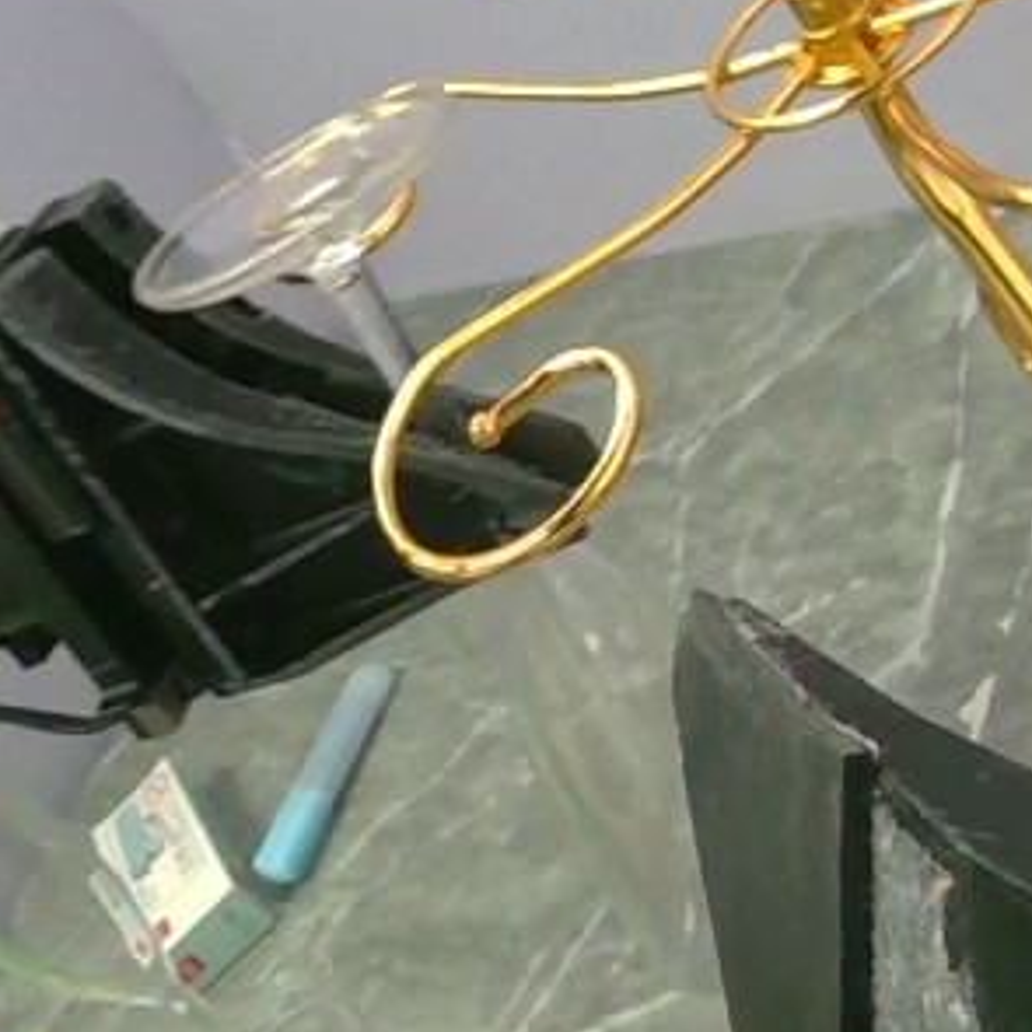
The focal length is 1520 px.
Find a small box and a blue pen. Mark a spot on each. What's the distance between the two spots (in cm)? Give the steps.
Small box: pixel (201, 911), depth ≈ 67.9 cm
Blue pen: pixel (292, 841), depth ≈ 70.0 cm
Offset in the image plane ≈ 4.7 cm
Depth offset = 70.0 - 67.9 = 2.1 cm
Total distance = √(offset in the image plane² + depth offset²) = √(4.7² + 2.1²) = 5.1 cm
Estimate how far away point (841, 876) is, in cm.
9.6
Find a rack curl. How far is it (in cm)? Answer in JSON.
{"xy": [869, 33], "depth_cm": 27.8}
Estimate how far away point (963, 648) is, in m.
0.56
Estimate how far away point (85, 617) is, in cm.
30.5
